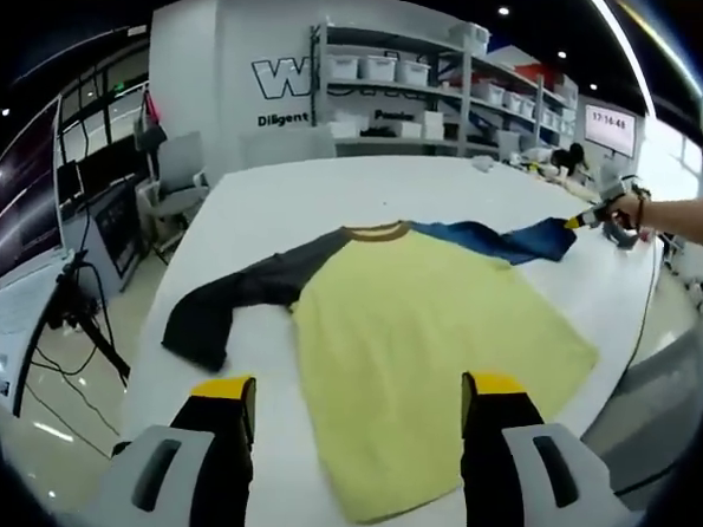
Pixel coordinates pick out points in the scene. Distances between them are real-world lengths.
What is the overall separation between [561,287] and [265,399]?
487 millimetres

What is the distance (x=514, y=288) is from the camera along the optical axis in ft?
1.082

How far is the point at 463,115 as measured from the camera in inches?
84.08

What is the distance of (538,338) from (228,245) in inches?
21.06

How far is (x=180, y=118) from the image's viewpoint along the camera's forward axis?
1.626 metres

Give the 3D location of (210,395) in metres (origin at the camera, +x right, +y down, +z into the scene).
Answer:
(-0.055, 0.051, 0.077)

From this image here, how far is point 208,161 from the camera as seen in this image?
6.822ft

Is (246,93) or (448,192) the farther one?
(246,93)

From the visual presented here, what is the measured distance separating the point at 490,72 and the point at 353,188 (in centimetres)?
333.2

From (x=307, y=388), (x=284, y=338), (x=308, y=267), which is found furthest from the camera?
(x=308, y=267)

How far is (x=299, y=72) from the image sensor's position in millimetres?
1995

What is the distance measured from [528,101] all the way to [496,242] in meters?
3.546

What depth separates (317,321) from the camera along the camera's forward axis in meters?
0.290

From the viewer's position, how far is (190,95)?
5.100 feet

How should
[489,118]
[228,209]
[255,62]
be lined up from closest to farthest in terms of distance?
[228,209] < [255,62] < [489,118]

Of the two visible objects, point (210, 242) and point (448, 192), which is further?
point (448, 192)

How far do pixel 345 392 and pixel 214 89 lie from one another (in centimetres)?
255.2

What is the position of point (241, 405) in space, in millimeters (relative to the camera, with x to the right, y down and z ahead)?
(-40, 52, 75)

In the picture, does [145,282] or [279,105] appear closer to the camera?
[145,282]

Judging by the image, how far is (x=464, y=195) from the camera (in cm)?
67.8

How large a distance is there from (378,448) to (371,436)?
0.013 metres

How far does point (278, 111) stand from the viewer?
2162mm

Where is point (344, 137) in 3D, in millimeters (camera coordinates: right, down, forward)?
(-59, -1093, 1991)
